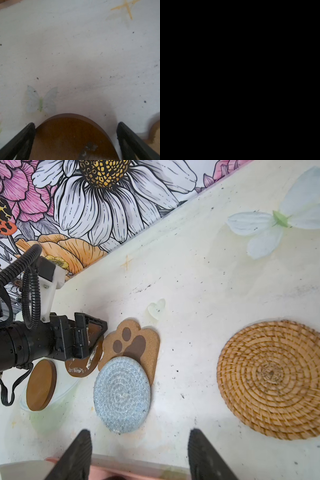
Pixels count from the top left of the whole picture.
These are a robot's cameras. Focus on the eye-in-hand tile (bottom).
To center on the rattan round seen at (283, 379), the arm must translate right.
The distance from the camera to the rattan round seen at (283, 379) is 19 cm.
